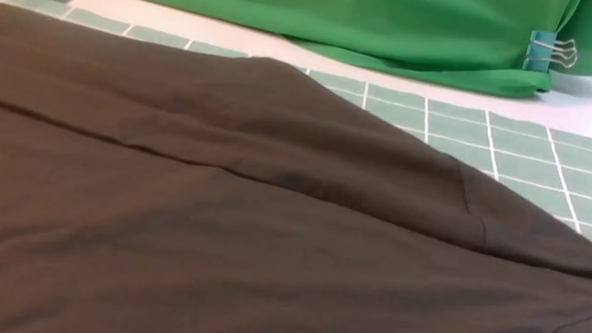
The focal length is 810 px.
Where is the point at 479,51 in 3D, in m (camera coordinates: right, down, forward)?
(0.148, -0.093, 0.662)

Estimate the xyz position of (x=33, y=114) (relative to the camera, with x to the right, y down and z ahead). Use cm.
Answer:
(-15.6, -3.1, 48.3)

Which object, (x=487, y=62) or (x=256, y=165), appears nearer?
(x=256, y=165)

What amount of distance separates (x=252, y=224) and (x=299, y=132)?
10.6cm

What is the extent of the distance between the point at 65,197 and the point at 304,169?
0.141 meters

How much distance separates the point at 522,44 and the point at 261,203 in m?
0.313

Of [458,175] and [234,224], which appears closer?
[234,224]

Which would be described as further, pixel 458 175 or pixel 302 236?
pixel 458 175

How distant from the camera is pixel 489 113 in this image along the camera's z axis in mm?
629

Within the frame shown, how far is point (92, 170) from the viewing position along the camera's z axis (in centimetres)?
44.6

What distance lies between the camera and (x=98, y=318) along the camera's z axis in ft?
1.130

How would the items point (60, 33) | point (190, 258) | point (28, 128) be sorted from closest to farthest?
point (190, 258)
point (28, 128)
point (60, 33)

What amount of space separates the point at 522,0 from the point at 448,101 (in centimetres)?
9.7

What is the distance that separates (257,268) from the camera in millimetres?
397

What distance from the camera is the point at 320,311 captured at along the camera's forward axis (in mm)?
377

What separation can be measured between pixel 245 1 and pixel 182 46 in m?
0.087

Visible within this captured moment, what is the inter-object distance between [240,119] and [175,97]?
0.157ft

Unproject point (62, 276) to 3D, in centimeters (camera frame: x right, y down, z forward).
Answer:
(-10.5, 5.0, 36.3)

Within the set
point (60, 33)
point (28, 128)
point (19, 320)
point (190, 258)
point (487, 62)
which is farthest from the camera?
point (487, 62)

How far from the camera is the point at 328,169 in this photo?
0.488m

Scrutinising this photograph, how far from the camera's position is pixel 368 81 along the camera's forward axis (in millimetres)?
637

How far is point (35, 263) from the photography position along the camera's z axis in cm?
36.6

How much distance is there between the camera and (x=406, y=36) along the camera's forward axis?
26.31 inches
